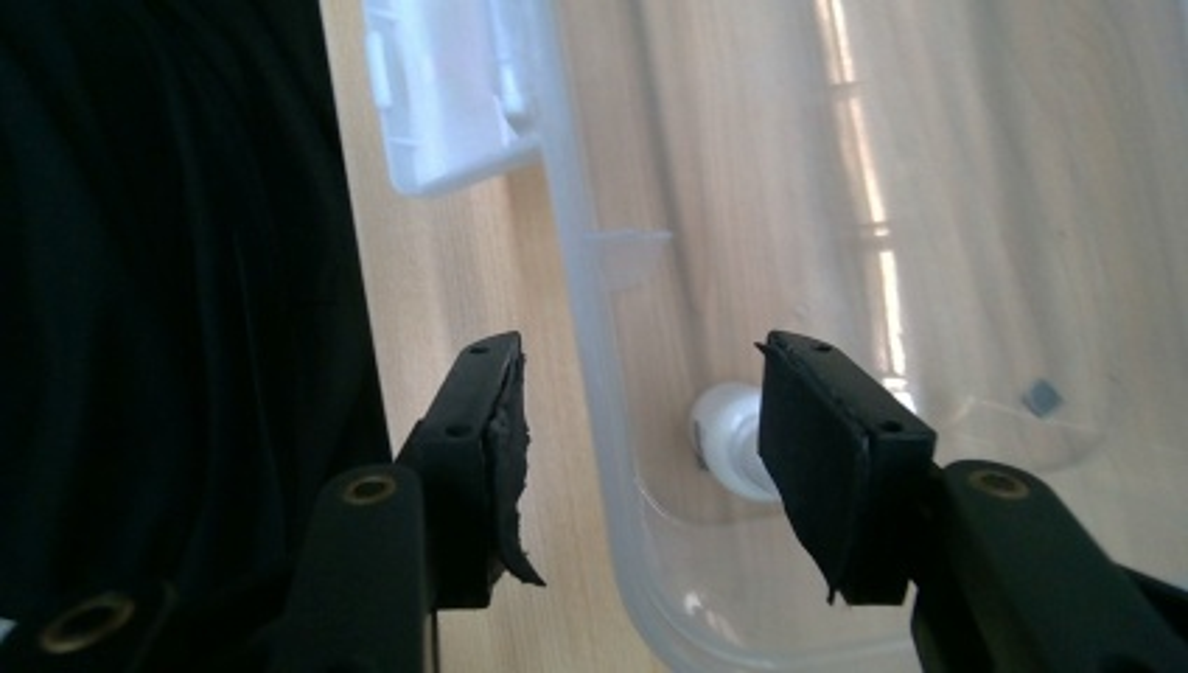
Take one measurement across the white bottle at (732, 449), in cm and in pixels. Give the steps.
Real span ≈ 3.8 cm
Opposite edges: (722, 385), (740, 493)
Apparent span = sqrt((740 - 722)^2 + (493 - 385)^2) = 109 px
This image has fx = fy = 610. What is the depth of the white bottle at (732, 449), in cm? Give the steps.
Depth = focal length * real span / apparent span = 610 * 3.8 / 109 = 21.3 cm
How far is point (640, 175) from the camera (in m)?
0.224
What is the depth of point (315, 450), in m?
0.269
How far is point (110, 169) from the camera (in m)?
0.214
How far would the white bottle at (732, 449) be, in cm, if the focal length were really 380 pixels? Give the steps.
Depth = focal length * real span / apparent span = 380 * 3.8 / 109 = 13.2 cm
